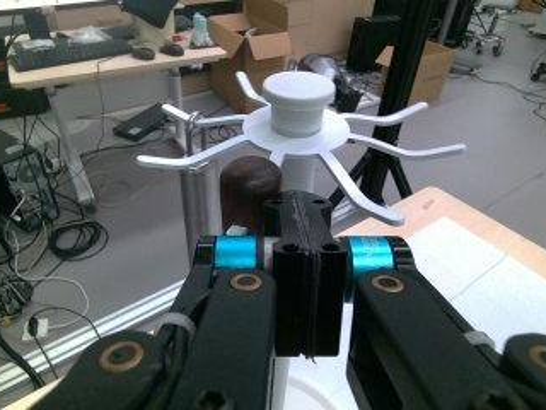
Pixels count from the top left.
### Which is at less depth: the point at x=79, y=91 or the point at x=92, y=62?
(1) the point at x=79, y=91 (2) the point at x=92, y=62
2

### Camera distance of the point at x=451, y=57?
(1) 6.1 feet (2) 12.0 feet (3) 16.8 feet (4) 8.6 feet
4

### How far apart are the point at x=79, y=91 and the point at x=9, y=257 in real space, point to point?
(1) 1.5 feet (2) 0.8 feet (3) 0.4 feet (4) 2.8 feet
4

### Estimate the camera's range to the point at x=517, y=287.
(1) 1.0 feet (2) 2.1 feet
2

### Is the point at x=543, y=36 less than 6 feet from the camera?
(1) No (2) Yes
1

